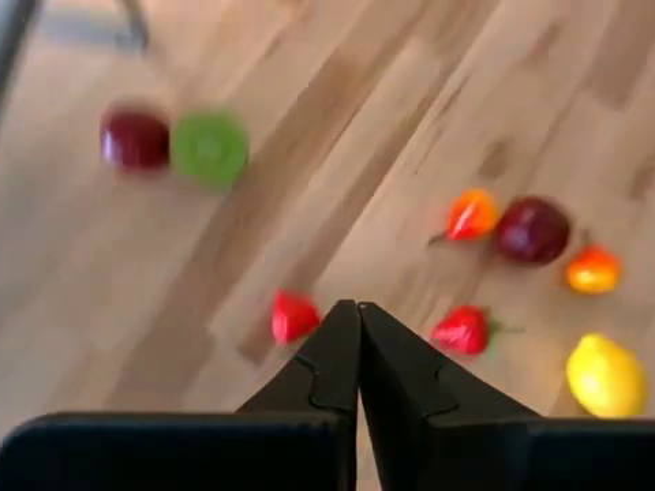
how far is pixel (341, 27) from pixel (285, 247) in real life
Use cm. roughly 18.6 cm
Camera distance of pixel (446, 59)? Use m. It's about 0.359 m away.
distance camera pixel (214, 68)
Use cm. 33.4 cm from the camera.
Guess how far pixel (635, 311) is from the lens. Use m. Maybe 0.329 m.
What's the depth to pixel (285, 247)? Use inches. Close to 12.2 in.
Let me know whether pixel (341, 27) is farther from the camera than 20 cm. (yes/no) yes
